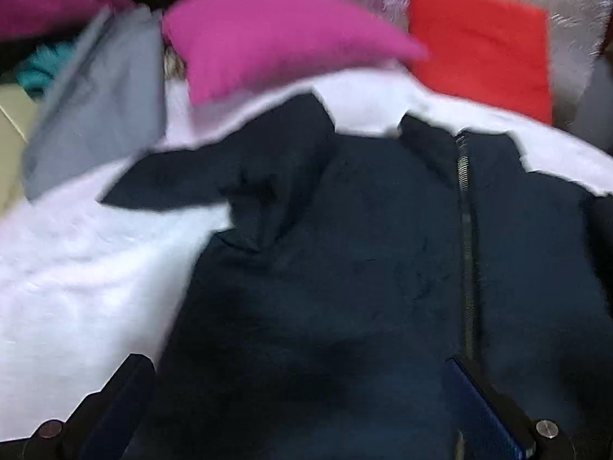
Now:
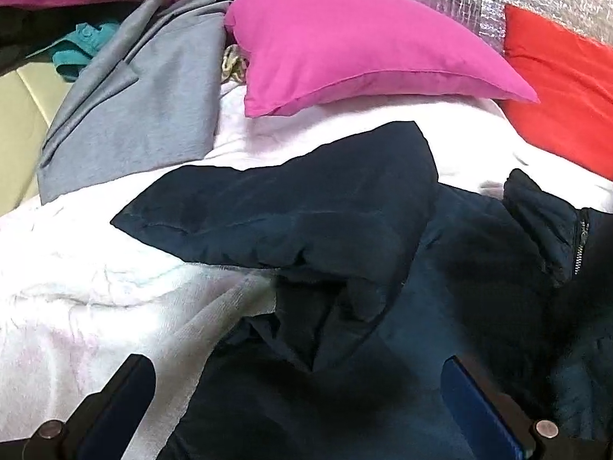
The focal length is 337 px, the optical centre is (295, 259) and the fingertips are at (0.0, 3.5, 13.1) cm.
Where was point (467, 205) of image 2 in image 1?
[367, 146]
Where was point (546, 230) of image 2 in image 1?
[432, 154]
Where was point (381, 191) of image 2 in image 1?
[293, 147]
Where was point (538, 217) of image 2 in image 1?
[425, 146]
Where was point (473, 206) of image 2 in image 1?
[372, 146]
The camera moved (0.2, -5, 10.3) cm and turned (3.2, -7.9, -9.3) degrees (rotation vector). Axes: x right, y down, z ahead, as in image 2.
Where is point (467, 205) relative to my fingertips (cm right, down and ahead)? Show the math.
Match in image 1: (367, 146)
Lens distortion: too large to triangulate
Estimated depth ≈ 28.3 cm
Right of the camera ≈ 16.1 cm
Down from the camera ≈ -5.1 cm
From the fingertips = (right, down, depth) - fingertips = (16.1, -5.1, 28.3) - (0.0, 3.5, 13.1) = (16.1, -8.6, 15.2) cm
Would the fingertips close on that exact spot? no
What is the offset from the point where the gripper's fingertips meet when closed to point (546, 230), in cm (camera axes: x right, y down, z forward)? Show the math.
Match in image 1: (432, 154)
Lens distortion: too large to triangulate
Estimated depth ≈ 24.3 cm
Right of the camera ≈ 22.9 cm
Down from the camera ≈ -2.6 cm
From the fingertips = (right, down, depth) - fingertips = (22.9, -2.6, 24.3) - (0.0, 3.5, 13.1) = (22.9, -6.1, 11.2) cm
Would the fingertips close on that exact spot? no
